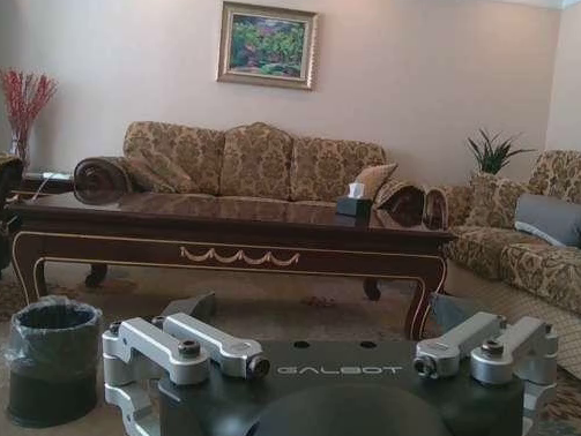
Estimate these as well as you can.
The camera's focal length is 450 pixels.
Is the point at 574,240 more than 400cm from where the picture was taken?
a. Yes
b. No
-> b. No
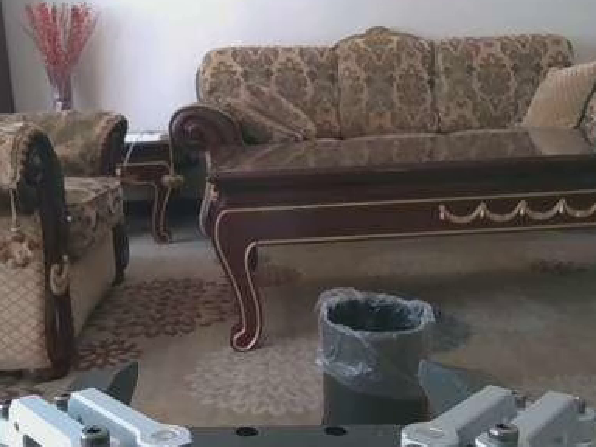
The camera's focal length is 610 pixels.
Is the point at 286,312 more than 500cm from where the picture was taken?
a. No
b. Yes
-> a. No
